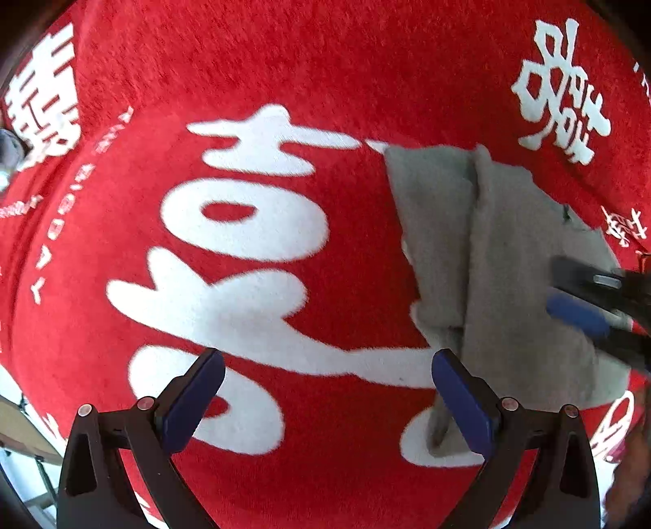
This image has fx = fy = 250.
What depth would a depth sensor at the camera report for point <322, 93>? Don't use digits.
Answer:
Twenty-two centimetres.
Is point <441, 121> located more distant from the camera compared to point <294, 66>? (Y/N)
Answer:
Y.
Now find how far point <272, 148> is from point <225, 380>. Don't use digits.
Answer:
Twenty centimetres.
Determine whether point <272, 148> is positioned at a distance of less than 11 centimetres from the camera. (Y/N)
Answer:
N.
